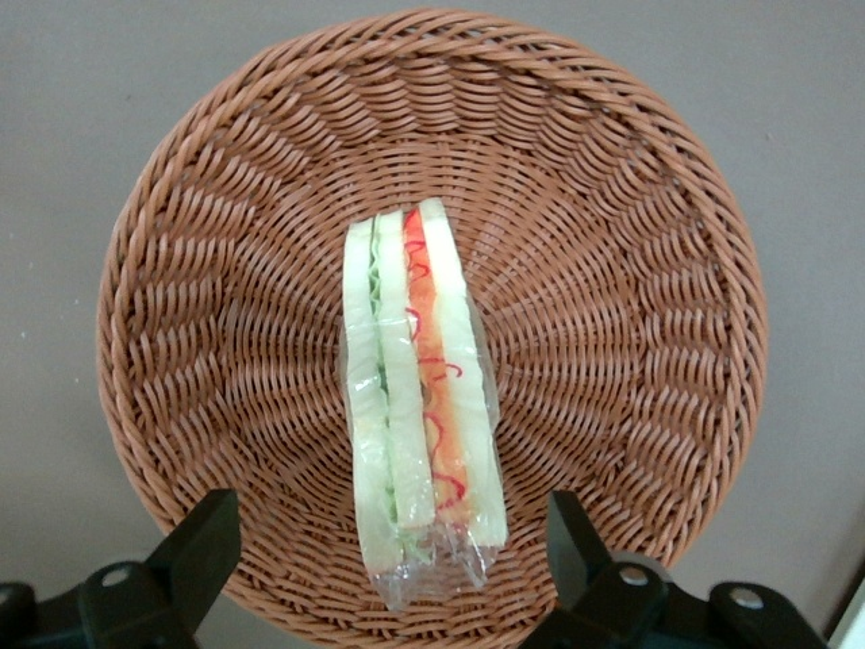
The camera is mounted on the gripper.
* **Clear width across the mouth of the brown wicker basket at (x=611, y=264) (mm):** 268
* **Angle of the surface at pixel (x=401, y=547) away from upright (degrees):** 75
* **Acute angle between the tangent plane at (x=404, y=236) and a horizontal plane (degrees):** 45
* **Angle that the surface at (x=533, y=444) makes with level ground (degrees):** 2
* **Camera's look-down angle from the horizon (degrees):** 81
